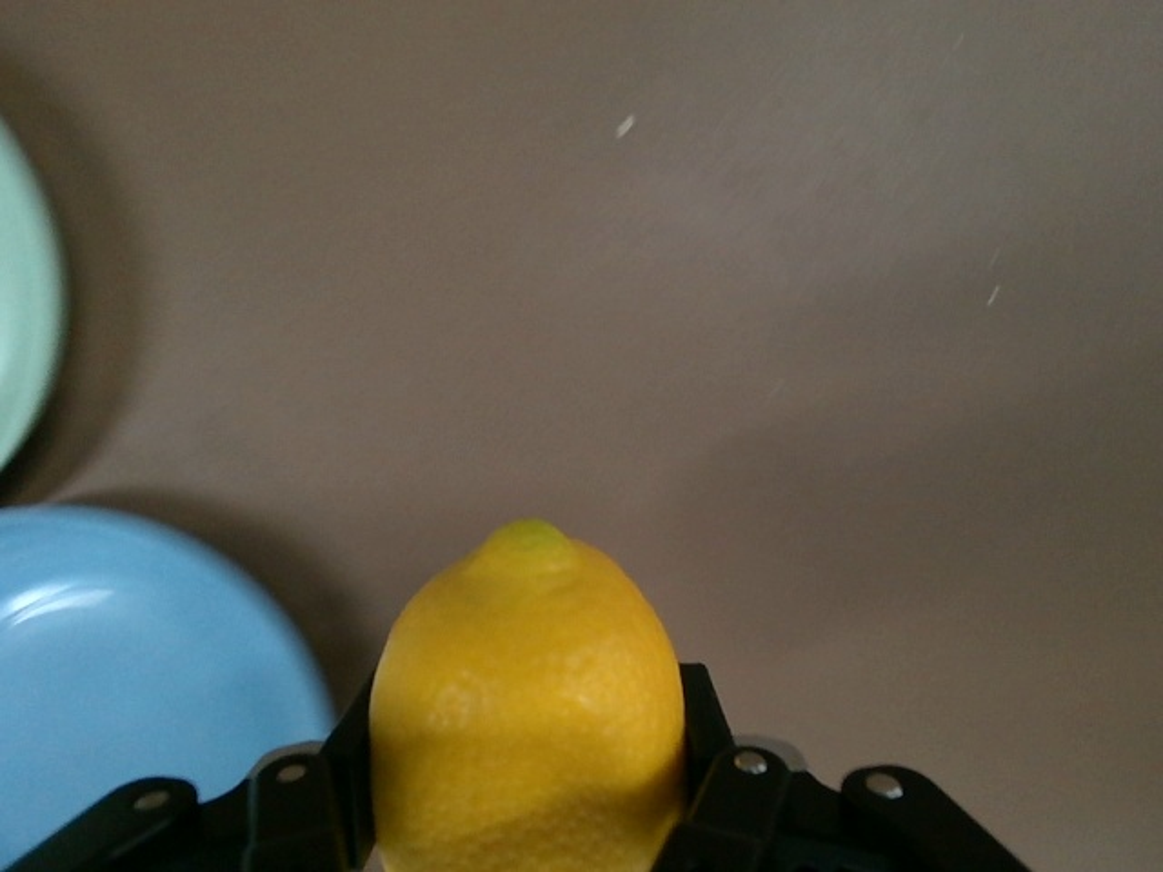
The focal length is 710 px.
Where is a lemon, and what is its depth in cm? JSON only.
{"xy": [527, 713], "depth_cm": 11.4}
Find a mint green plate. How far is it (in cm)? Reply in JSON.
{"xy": [29, 253], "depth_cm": 24.3}
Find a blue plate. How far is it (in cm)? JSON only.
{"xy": [151, 662], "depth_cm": 27.2}
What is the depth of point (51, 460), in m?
0.27
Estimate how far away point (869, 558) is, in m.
0.29
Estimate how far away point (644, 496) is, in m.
0.28
